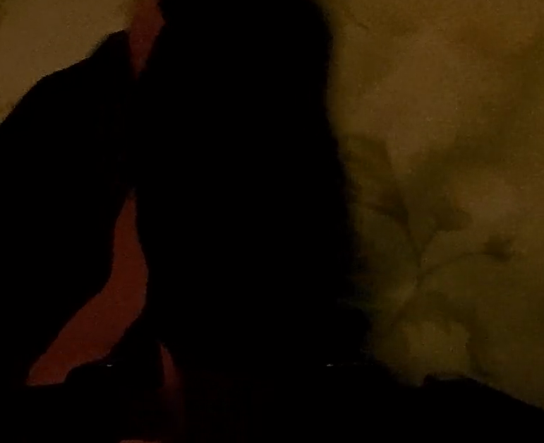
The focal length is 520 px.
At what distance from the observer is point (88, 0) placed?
210mm

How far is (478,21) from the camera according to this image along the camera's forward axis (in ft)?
0.351

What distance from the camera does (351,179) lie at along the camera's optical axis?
127mm

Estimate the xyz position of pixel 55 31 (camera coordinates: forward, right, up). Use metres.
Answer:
(0.214, -0.097, 0.086)

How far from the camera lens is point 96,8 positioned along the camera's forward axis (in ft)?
0.684

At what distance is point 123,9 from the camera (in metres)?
0.205

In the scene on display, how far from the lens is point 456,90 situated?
111 mm

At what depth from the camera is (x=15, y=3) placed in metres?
0.226

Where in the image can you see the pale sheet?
(524, 107)

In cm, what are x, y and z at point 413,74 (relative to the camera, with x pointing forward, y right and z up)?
(12.1, 3.4, 3.5)

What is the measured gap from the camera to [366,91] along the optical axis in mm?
132
